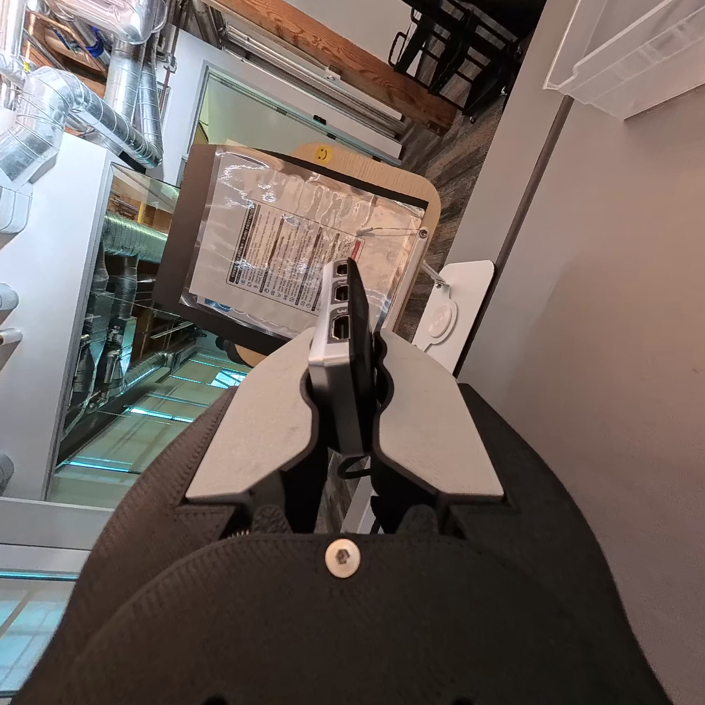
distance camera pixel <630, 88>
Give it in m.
roughly 0.287 meters
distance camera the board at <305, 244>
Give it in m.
roughly 0.433 meters
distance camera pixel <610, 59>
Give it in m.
roughly 0.262 meters
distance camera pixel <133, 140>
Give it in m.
roughly 2.472 meters
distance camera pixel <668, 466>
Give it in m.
roughly 0.217 meters
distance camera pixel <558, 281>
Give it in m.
roughly 0.347 meters
